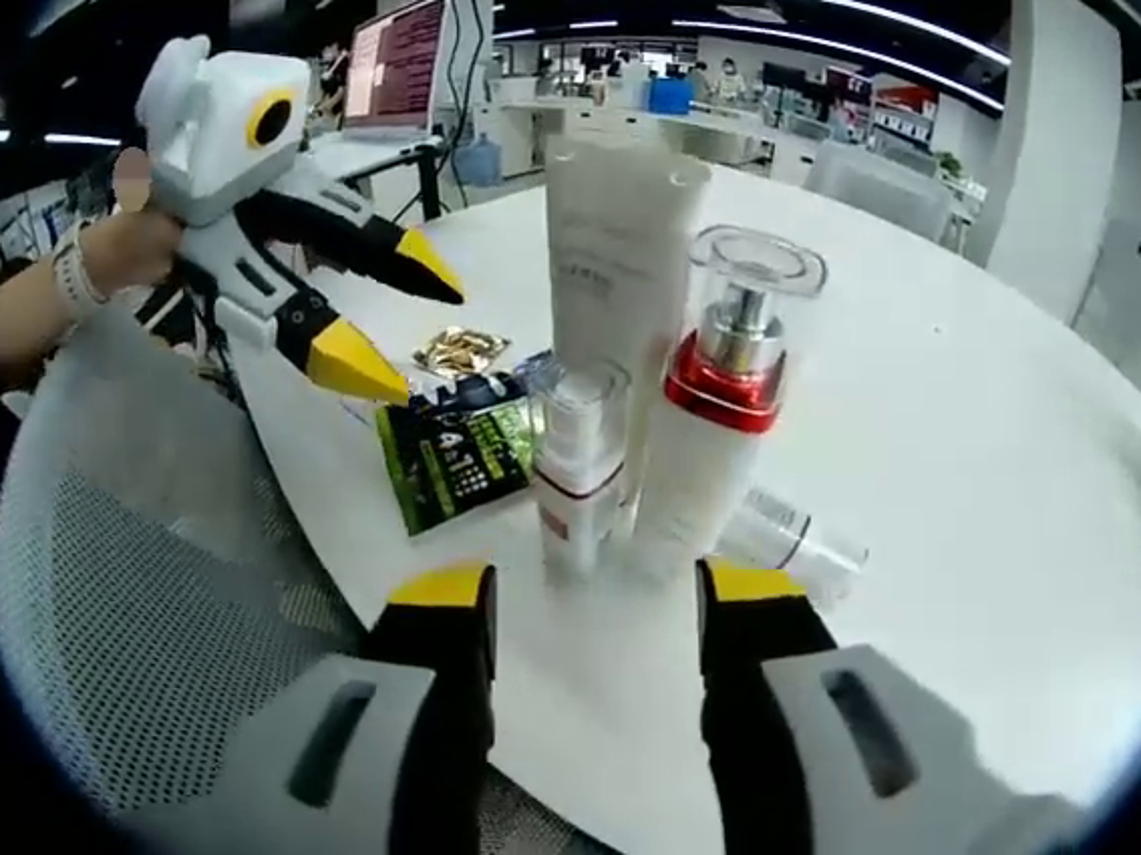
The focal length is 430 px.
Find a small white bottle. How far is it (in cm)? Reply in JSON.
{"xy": [582, 405], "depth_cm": 12.5}
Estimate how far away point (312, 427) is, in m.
0.263
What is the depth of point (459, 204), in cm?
284.1
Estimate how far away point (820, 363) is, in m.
0.345
